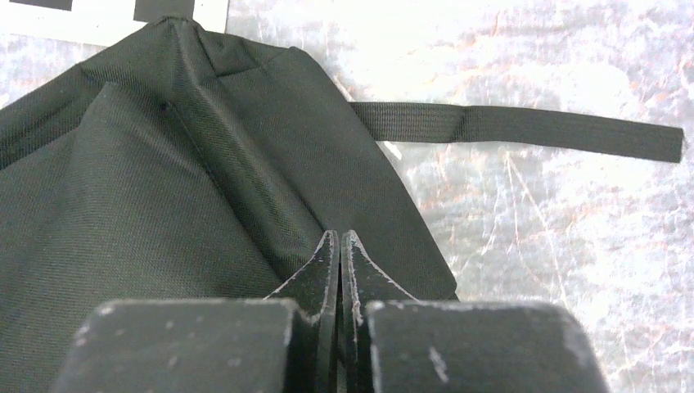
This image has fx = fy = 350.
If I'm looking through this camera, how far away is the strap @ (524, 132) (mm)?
approximately 241 mm
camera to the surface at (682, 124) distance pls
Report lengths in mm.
approximately 251 mm
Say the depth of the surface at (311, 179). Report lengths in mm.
approximately 222 mm
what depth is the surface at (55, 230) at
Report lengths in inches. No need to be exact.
approximately 8 in
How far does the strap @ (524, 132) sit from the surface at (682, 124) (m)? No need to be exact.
approximately 0.12 m
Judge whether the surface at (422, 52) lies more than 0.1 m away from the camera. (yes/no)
yes
